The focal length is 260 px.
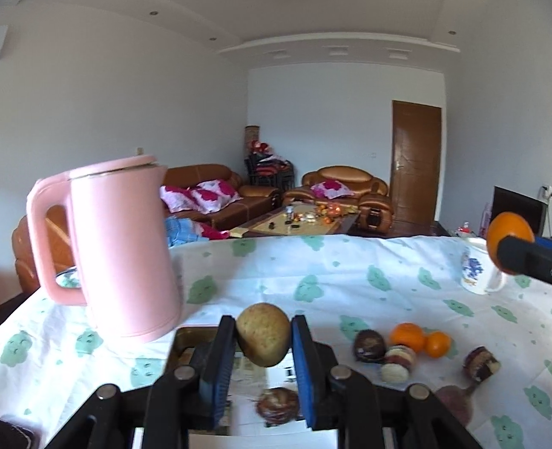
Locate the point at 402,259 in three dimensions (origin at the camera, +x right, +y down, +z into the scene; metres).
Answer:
(0.264, 0.066, 0.492)

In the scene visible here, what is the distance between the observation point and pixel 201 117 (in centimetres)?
348.5

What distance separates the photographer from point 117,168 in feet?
0.78

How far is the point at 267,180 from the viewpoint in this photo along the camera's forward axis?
4205mm

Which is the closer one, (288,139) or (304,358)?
(304,358)

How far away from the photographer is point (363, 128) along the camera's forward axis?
401.1 cm

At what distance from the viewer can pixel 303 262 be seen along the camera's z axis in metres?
0.47

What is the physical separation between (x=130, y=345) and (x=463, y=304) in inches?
21.46

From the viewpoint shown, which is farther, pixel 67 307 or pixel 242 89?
pixel 242 89

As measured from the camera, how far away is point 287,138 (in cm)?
449.6

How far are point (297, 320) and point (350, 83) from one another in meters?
4.73

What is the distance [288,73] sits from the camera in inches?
166.03

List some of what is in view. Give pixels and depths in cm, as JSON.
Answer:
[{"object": "pink kettle", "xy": [122, 247], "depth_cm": 25.7}, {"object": "green cloud tablecloth", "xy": [313, 273], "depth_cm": 45.7}, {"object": "gold tray", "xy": [185, 336], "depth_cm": 25.7}, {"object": "brown speckled fruit", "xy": [263, 333], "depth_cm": 10.1}, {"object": "white mug", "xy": [479, 271], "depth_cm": 39.8}]

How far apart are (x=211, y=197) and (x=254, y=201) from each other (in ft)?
2.12

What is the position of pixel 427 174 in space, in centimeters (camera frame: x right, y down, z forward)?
(255.2, -91.7, 381.2)

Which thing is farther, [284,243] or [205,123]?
[205,123]

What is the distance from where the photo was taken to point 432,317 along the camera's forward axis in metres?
0.34

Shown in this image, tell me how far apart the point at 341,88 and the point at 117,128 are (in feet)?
11.56
